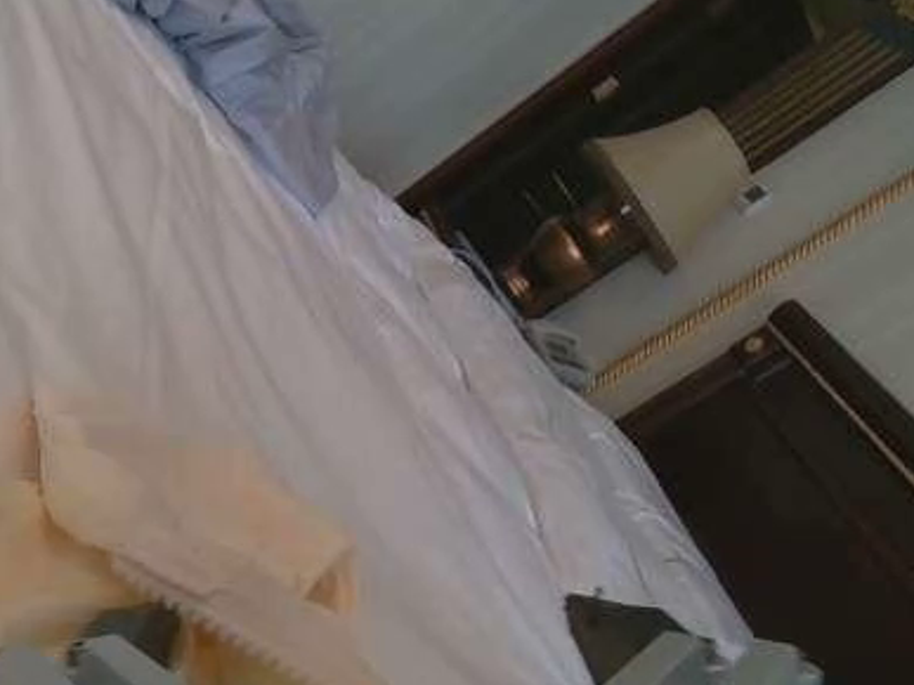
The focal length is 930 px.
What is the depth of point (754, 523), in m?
2.04
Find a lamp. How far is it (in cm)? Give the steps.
Pixel: (674, 173)
Opposite edges: (623, 210), (731, 138)
Span in the image = √((731 - 623)² + (210 - 138)²) = 130 px
Actual span ≈ 32.6 cm
Depth = focal length · actual span / span in the image = 930 · 32.6 / 130 = 233.2 cm
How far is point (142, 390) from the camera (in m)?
0.45
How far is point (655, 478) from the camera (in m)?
2.26
